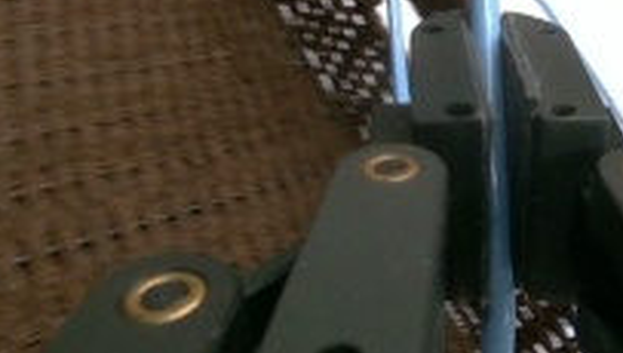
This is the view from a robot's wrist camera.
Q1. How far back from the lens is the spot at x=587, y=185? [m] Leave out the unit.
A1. 0.082

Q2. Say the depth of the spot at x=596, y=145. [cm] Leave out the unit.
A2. 8.2

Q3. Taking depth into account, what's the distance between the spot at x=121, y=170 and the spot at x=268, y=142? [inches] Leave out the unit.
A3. 2.6

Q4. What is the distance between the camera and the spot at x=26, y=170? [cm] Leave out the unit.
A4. 28.8

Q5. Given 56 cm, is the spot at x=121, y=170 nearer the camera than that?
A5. yep

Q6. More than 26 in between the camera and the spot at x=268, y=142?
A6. nope

